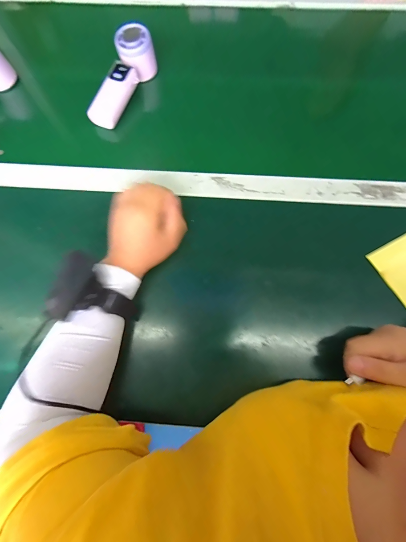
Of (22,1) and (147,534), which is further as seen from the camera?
(22,1)

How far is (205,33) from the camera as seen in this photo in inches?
23.01

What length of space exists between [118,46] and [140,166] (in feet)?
1.54

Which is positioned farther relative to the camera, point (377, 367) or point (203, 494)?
point (377, 367)

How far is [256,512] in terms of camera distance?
13.9 centimetres

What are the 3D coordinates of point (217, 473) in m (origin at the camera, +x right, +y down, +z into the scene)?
(0.010, 0.133, 0.164)

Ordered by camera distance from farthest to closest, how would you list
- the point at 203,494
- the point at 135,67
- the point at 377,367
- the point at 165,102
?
the point at 165,102
the point at 135,67
the point at 377,367
the point at 203,494

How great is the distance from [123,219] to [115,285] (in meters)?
0.08

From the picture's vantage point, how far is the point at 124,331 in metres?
0.30

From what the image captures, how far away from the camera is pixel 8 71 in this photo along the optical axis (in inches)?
16.97

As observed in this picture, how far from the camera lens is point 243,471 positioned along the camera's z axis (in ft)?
0.54

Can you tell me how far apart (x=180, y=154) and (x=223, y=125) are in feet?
0.56

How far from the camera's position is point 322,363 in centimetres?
30.7

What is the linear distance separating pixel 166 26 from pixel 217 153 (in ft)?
1.07

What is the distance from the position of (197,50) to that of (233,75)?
0.341ft

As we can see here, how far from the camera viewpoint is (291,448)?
0.18 m

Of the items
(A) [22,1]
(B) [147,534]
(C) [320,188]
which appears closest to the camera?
(B) [147,534]

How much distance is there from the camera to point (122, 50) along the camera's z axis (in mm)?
399

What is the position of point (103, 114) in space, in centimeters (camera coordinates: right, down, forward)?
(-15.7, -24.8, 39.5)

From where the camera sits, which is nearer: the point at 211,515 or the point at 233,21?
the point at 211,515

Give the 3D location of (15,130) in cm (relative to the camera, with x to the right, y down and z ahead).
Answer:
(-54.8, -41.0, 73.0)

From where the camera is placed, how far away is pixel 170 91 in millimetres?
709

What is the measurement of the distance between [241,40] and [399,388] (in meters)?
0.73
